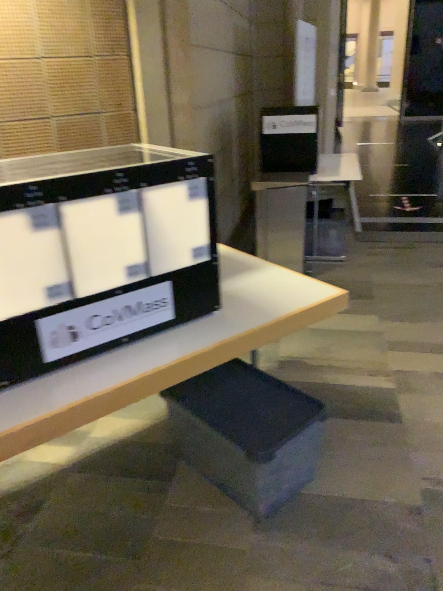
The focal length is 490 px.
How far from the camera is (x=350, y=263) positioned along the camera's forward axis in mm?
4086

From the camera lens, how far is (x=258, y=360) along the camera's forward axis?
2.64 m

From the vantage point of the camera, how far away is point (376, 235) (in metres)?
4.76

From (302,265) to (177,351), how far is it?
267 cm

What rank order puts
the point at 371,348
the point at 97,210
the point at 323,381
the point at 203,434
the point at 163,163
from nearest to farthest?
the point at 97,210
the point at 163,163
the point at 203,434
the point at 323,381
the point at 371,348

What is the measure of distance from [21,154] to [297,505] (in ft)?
6.18

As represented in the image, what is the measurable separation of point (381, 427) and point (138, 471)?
3.51 feet

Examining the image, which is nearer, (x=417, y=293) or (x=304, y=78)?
(x=417, y=293)

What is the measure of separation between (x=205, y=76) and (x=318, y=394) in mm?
2771

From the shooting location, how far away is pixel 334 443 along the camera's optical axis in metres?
2.14

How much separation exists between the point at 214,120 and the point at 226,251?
2372 millimetres

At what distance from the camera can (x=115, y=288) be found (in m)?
1.41

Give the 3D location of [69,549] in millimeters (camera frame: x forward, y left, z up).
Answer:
(1689, 518, -891)

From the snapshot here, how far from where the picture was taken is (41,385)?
1.32m

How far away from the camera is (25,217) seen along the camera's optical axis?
3.92 ft

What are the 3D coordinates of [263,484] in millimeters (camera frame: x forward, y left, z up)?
(1753, -151, -695)

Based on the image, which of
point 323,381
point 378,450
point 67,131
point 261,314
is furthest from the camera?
point 323,381

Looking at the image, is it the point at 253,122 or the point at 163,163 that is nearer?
the point at 163,163

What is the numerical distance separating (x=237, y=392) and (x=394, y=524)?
0.72 meters

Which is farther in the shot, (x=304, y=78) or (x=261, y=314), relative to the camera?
(x=304, y=78)

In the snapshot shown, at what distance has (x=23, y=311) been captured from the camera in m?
1.26

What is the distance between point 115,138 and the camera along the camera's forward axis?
2502 mm

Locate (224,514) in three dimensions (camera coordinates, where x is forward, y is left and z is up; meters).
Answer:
(1.80, -0.01, -0.83)
